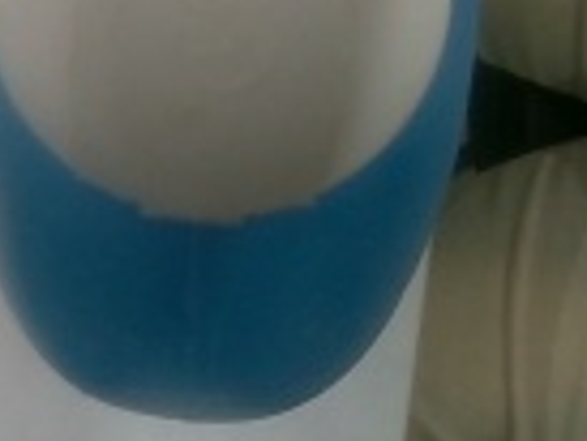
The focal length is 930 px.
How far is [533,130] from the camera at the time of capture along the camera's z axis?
22.36 inches

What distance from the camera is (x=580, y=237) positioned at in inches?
18.87

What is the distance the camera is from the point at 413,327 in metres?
0.359

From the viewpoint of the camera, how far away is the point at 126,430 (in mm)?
353

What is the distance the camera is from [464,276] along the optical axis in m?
0.491

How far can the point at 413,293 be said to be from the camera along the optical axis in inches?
13.99

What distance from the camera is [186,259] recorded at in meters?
0.090

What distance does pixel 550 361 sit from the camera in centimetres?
47.5

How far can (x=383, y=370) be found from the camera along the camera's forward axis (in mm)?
359
